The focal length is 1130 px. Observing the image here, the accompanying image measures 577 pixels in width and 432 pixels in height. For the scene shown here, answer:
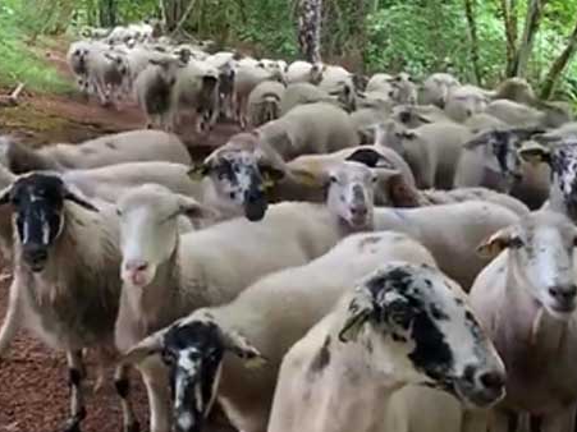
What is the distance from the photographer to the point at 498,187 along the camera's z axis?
28.3ft

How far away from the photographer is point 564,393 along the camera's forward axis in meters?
4.94

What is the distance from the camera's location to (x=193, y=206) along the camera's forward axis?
16.9ft

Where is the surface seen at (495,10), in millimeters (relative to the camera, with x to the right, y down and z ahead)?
(3380, -3349, 18382)

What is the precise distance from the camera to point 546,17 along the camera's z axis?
17.0 metres

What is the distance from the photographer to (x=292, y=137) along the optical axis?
30.6 ft

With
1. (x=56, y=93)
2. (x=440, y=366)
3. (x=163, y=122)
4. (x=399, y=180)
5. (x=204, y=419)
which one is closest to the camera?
(x=440, y=366)

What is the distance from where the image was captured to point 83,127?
14.3m

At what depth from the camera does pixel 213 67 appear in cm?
1559

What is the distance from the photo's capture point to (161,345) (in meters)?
3.94

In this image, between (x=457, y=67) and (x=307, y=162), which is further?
(x=457, y=67)

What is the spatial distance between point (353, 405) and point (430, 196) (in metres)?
4.04

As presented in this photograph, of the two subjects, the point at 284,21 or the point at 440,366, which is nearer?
the point at 440,366

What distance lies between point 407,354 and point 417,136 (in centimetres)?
610

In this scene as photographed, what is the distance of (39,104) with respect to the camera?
15925 millimetres

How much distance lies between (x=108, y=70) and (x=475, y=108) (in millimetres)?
7728

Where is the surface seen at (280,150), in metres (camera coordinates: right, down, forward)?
(-0.06, -0.53, 9.04)

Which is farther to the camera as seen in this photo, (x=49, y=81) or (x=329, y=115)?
(x=49, y=81)

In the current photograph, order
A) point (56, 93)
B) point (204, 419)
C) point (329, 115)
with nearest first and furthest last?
point (204, 419), point (329, 115), point (56, 93)

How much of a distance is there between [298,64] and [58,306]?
1078cm

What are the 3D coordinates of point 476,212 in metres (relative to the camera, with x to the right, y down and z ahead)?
(1.06, -0.02, 6.32)

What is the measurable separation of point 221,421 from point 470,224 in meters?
1.74

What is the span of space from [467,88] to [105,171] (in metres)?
6.99
